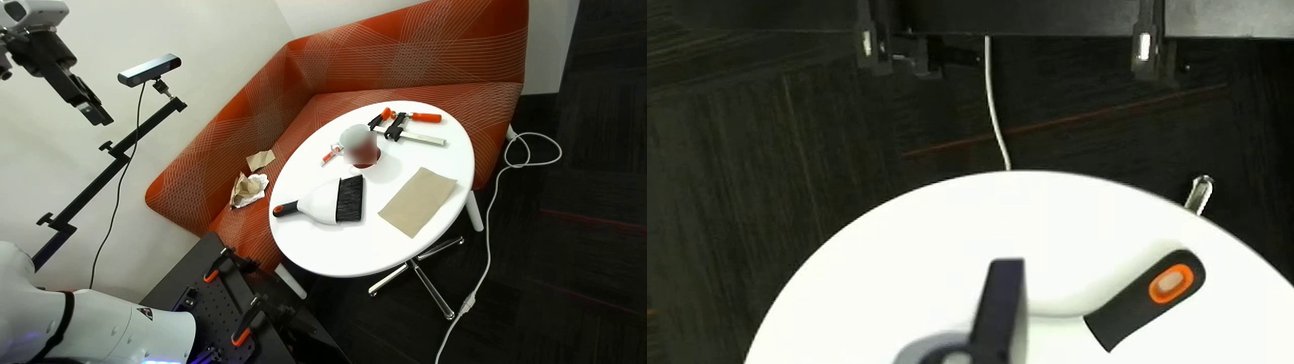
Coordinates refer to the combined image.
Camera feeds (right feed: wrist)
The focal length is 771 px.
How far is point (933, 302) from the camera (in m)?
0.67
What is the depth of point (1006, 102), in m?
1.44
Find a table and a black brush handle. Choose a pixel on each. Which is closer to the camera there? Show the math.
Table: pixel (860, 292), depth ≈ 67.8 cm
Black brush handle: pixel (1144, 303), depth ≈ 60.3 cm
Compare the depths: 60.3 < 67.8
Closer: black brush handle
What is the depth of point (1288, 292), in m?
0.62
